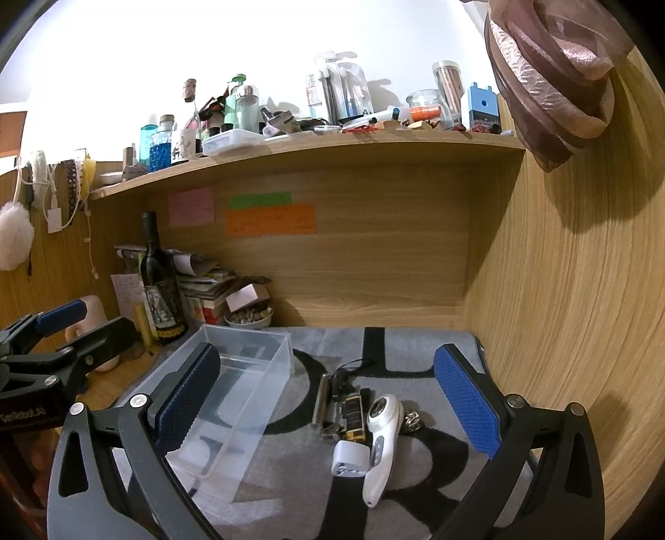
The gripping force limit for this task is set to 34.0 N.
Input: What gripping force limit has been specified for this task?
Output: The gripping force limit is 34.0 N.
Input: At what distance from the camera does pixel (x=500, y=211) appear? Roughly is fine.
Output: It's 313 millimetres away.
Input: What's the depth to pixel (x=348, y=470)? Roughly is fine.
Output: The depth is 209 millimetres.
Input: What depth does the camera see pixel (x=252, y=241) at? Roughly is fine.
Output: Roughly 550 millimetres.
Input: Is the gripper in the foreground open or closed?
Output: It is open
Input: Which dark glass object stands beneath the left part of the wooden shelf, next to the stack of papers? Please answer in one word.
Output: Bottle
Input: Can you tell if the gray mat located at (x=420, y=345) is closer to the camera than the white shaver located at (x=385, y=432)?
Output: no
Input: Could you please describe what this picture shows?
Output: The picture shows an open gripper with blue pads over a grey and black cloth holding a clear plastic tray and several small items, with a cluttered wooden shelf above.
